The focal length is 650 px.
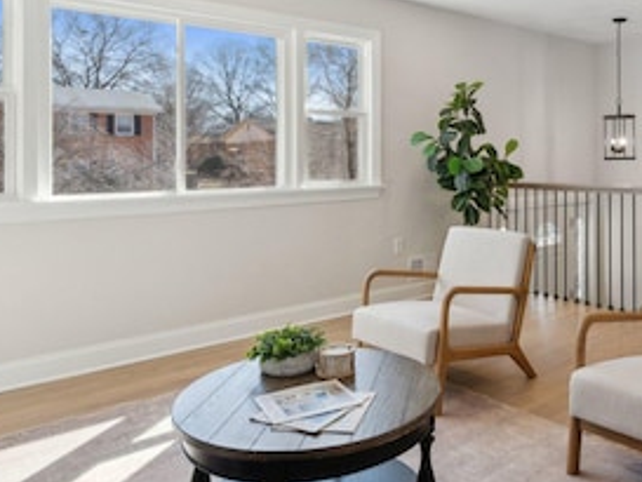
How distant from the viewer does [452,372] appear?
3.77m

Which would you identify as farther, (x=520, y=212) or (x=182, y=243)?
(x=520, y=212)

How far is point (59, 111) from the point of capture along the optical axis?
13.1 ft

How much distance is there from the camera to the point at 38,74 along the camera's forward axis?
383cm

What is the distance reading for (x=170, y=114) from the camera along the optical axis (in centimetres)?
433

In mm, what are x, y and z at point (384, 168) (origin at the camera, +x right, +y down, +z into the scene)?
(523, -590, 5176)

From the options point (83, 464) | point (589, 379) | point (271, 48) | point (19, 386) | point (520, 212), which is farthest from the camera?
point (520, 212)

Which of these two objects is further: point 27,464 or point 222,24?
point 222,24

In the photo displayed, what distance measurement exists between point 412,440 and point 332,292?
298cm

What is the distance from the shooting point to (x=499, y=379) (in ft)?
11.8

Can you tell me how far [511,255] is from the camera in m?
3.44

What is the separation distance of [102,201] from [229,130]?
3.11 ft

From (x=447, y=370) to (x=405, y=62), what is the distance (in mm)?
2675

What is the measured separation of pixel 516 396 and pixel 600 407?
1.05 metres

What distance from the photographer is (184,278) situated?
442cm

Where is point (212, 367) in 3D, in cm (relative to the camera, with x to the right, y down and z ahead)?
(-57, 69, 406)

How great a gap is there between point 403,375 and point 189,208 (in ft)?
7.62

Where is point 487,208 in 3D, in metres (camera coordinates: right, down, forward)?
(1.35, -0.26, 5.10)

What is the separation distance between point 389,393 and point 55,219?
2453mm

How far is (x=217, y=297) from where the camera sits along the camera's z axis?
456 centimetres

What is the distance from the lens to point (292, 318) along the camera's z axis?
4.85m

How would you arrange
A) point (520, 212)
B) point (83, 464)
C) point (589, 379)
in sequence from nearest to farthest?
point (589, 379)
point (83, 464)
point (520, 212)

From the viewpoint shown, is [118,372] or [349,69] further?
[349,69]
